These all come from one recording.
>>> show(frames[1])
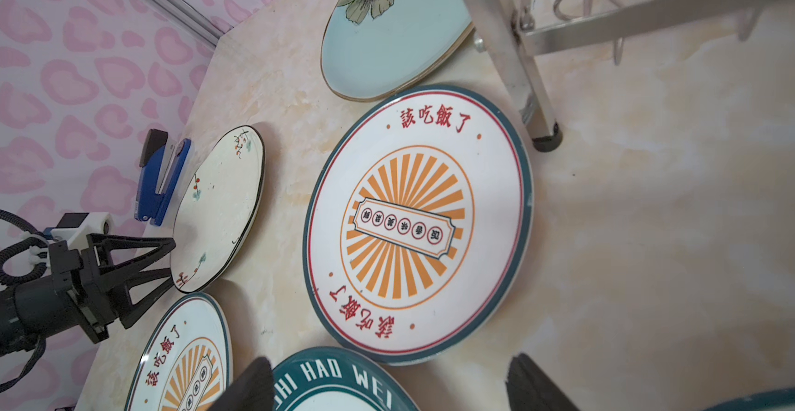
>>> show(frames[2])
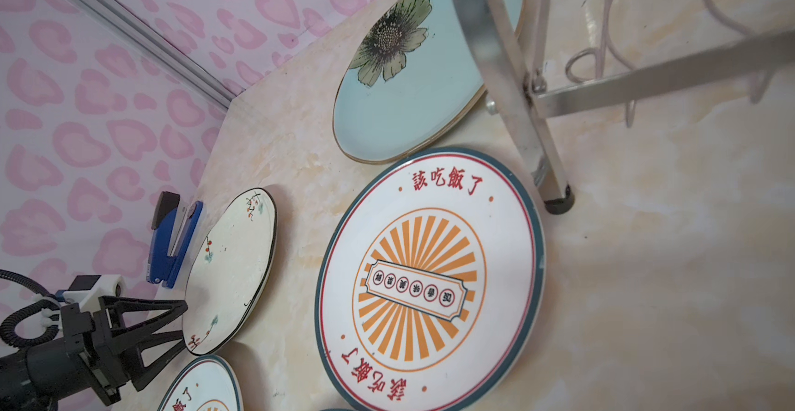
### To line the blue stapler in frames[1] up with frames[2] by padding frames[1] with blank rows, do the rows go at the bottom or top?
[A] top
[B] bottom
A

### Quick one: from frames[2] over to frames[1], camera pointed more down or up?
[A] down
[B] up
A

